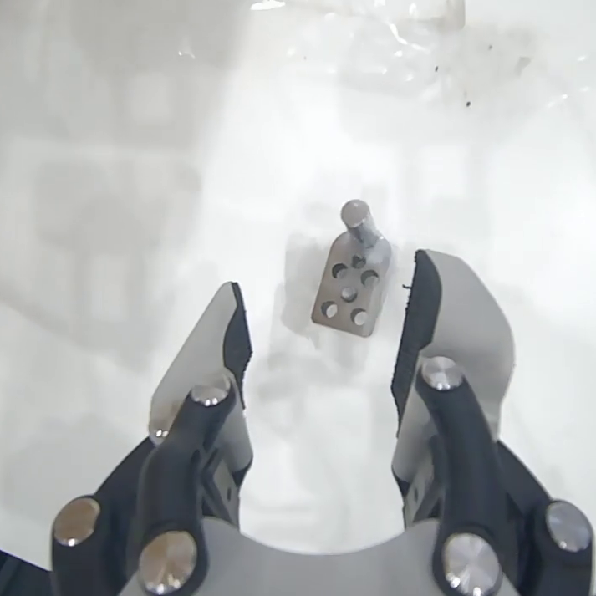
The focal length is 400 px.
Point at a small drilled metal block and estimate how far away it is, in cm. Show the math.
Pixel: (347, 303)
Endpoints: (340, 329), (372, 220)
Size in pixels = √((372 - 340)² + (329 - 220)²) = 114 px
Physical size ≈ 4.2 cm
Depth = focal length × physical size / size in pixels = 400 × 4.2 / 114 = 14.7 cm
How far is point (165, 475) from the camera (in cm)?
6.9
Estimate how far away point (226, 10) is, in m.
0.154
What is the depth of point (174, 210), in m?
0.170
